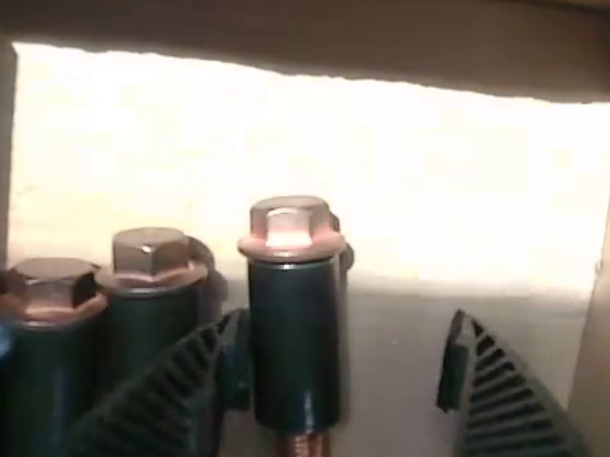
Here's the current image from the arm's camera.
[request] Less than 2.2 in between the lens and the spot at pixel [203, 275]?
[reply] no
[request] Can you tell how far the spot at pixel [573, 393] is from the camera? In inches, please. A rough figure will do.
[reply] 6 in
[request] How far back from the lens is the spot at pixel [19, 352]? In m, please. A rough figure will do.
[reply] 0.11 m
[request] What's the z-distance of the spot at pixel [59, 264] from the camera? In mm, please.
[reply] 120 mm
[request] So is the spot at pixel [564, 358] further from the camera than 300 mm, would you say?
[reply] no
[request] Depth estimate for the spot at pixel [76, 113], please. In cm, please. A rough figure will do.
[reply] 12 cm
